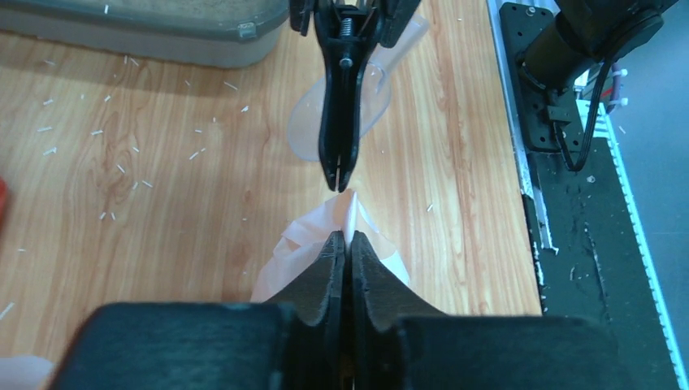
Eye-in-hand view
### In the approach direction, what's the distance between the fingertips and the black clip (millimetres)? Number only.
34

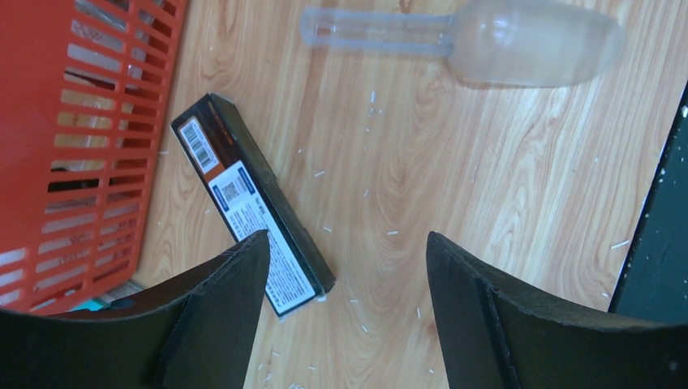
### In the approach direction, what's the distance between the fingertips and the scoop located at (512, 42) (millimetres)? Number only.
175

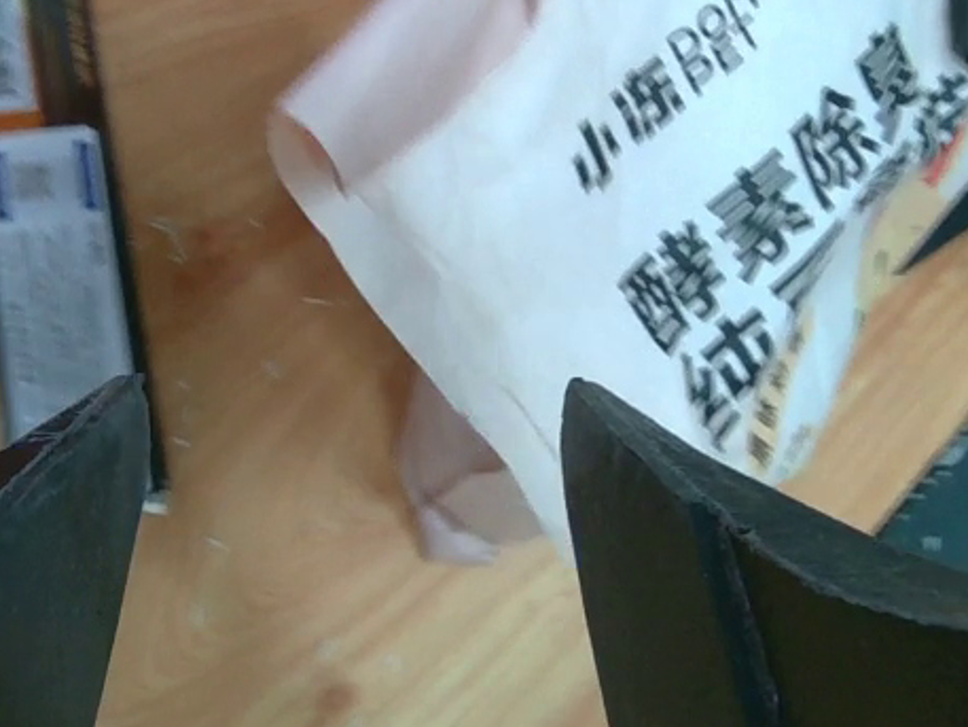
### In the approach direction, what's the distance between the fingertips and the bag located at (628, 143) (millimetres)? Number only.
57

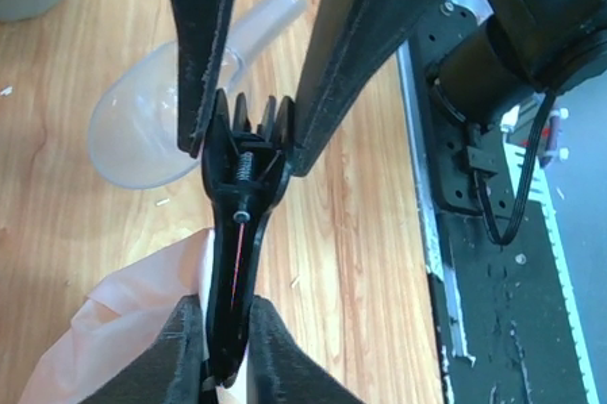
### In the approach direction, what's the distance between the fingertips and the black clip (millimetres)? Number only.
17

